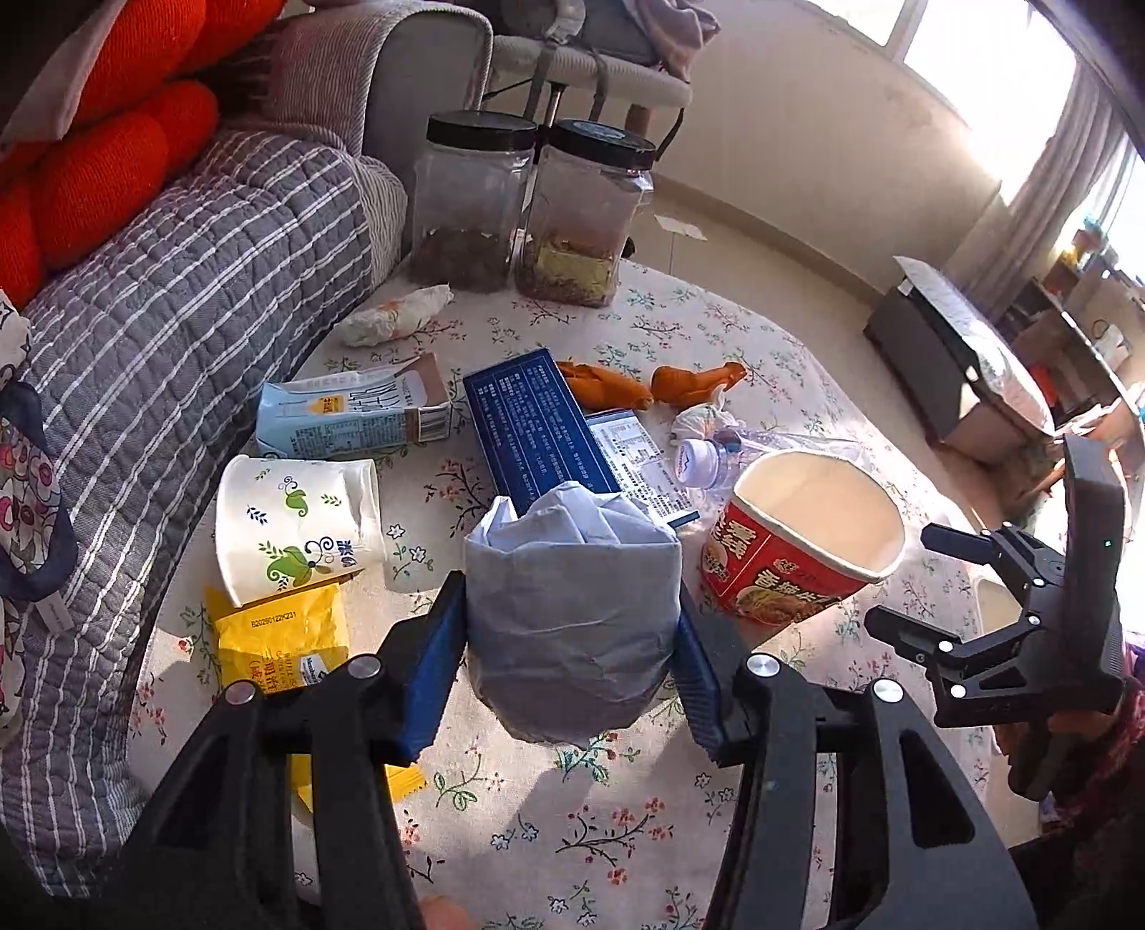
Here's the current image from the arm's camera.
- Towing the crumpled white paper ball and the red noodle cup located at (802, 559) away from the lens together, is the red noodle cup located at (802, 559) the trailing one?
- no
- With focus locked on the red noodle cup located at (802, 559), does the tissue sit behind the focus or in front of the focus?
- behind the focus
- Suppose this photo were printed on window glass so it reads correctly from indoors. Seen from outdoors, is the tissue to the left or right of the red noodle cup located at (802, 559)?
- right
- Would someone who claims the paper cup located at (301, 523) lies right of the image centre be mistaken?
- yes
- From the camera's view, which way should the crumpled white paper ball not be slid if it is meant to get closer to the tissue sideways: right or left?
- right
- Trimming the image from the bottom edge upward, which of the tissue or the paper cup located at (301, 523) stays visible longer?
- the tissue
